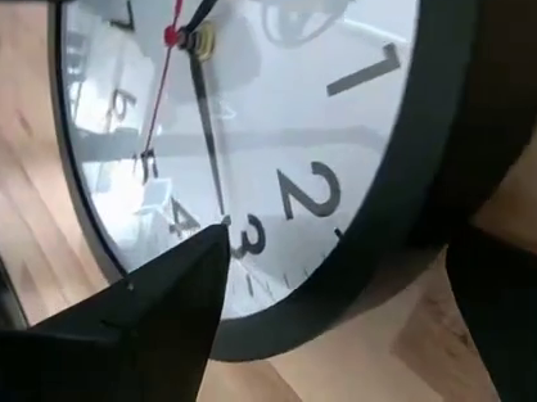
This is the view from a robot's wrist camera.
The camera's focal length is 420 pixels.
The gripper is lined up with the clock at (265, 61) once it moves 2.2 cm left and 4.2 cm up.
Along where the gripper points, the separation between its tips and the clock at (265, 61) is 3.9 cm.
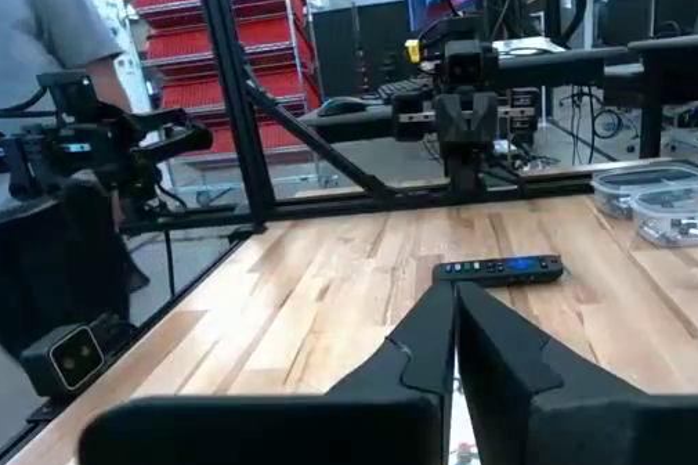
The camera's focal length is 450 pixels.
Along where the gripper points, the separation between its tips and the remote at (517, 270) is 32.5 cm.
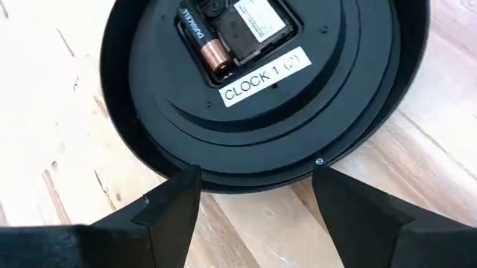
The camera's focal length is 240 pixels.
Along where the gripper points, the separation between its tips and the Duracell battery at (206, 39) is 6.7 cm.
